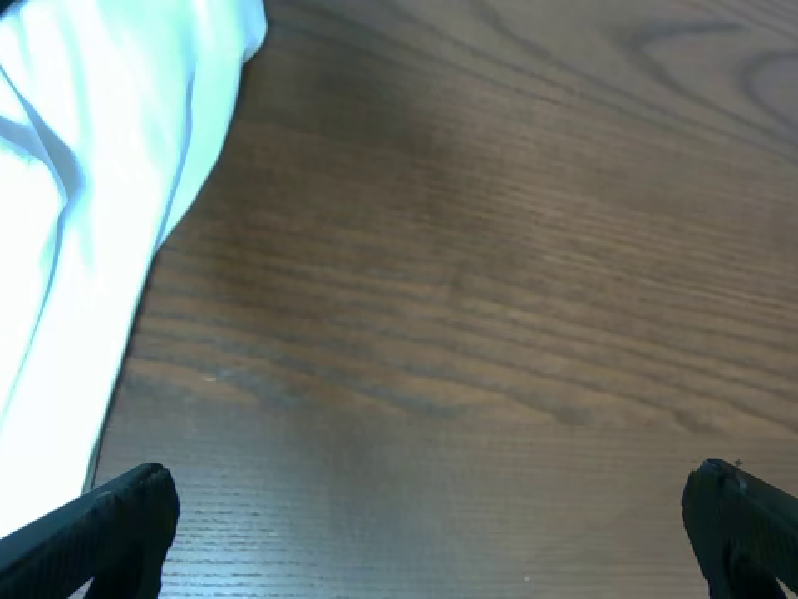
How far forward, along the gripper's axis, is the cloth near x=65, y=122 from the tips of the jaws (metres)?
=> About 0.16 metres along the axis.
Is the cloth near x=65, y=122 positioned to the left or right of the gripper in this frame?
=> Left for the cloth near x=65, y=122.
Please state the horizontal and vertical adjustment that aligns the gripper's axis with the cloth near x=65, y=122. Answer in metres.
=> Move 0.15 metres left and 0.04 metres up.
